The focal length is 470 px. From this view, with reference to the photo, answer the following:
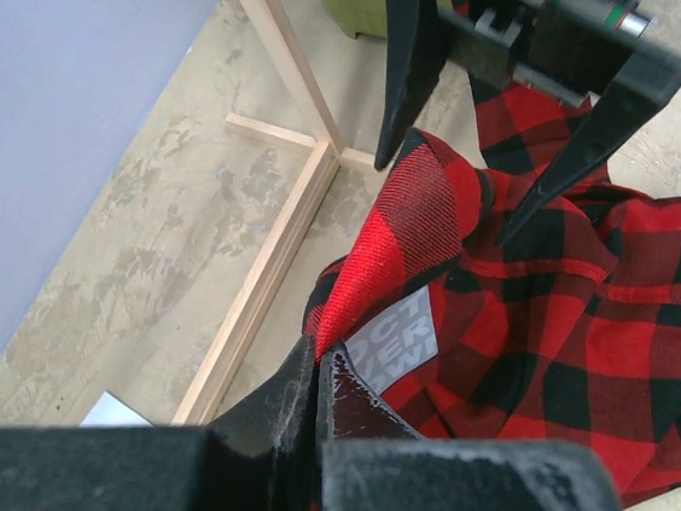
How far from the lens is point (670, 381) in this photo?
290mm

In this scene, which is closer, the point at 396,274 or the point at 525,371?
the point at 396,274

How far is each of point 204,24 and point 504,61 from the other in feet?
1.62

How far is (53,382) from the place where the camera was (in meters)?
0.49

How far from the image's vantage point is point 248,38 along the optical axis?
1.910ft

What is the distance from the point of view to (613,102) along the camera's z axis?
18.4cm

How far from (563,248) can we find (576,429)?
0.373ft

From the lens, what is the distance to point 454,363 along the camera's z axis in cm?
28.2

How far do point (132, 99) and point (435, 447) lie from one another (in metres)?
0.62

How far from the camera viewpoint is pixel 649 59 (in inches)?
6.78

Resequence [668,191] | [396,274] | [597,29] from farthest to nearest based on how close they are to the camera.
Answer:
[668,191]
[597,29]
[396,274]

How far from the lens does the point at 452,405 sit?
0.872ft

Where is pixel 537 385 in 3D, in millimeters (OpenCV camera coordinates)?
(113, 75, 265)

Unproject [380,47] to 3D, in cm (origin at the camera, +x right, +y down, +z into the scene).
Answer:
(4.5, -23.0, 52.4)

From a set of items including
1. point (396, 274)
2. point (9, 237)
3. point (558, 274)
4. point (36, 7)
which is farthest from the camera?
point (9, 237)

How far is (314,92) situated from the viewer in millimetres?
383

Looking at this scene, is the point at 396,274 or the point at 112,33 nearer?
the point at 396,274

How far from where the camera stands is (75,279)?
0.53 m

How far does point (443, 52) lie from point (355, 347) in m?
0.19

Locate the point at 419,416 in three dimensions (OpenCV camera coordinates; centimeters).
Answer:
(4.4, 9.0, 25.9)

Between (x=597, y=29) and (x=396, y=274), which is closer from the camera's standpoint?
(x=396, y=274)

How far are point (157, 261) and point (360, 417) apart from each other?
468 mm

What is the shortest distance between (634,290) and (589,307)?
0.100ft
